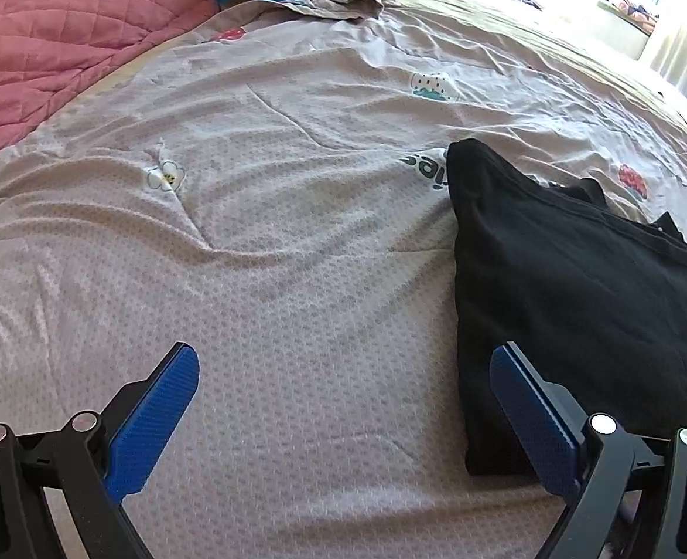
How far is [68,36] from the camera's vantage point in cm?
26.1

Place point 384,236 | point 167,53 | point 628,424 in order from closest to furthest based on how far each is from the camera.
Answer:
point 628,424 → point 384,236 → point 167,53

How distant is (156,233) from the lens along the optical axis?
0.20 metres

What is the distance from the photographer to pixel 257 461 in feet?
0.45

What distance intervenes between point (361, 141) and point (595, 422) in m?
0.27

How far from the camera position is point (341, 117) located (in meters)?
0.30

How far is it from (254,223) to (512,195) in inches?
6.86

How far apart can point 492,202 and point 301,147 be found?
0.491 ft

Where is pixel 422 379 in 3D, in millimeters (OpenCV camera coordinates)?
(39, 50, 172)

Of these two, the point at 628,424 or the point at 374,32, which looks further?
the point at 374,32

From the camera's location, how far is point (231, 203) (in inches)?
8.71

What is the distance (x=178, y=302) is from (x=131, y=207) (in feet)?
0.27

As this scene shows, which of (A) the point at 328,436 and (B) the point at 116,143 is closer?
(A) the point at 328,436

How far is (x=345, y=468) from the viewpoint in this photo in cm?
14.1

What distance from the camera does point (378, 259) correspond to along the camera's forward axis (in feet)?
0.70

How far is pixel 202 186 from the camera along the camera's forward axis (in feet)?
0.74

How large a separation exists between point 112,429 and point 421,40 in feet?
1.83

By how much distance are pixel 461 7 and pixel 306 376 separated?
98.8 centimetres

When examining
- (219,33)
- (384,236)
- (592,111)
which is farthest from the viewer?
(592,111)

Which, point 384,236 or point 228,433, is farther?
point 384,236

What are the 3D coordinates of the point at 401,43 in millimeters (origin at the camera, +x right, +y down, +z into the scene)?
(83, -329, 424)

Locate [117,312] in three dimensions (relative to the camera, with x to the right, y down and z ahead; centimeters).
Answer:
(-12.0, 2.0, 16.6)

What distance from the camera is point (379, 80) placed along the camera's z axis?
0.35m
